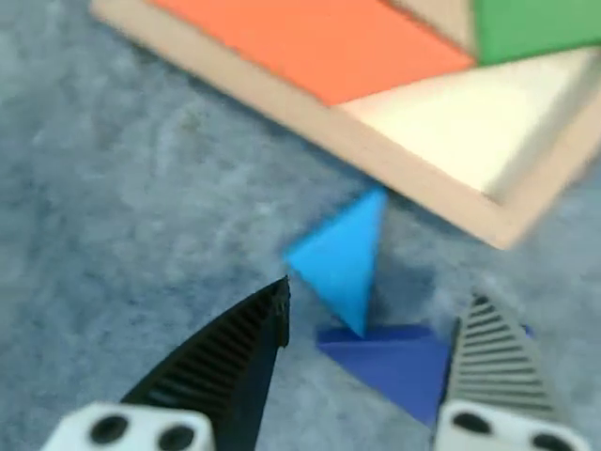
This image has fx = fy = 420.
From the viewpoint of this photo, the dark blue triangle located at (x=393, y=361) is 5 inches away.
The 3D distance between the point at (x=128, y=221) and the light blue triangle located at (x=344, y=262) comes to 3 inches.
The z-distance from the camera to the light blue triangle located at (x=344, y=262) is 5 inches.
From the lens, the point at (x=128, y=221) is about 5 inches away.
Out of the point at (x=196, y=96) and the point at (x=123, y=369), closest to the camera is the point at (x=196, y=96).
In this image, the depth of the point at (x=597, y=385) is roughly 6 inches.
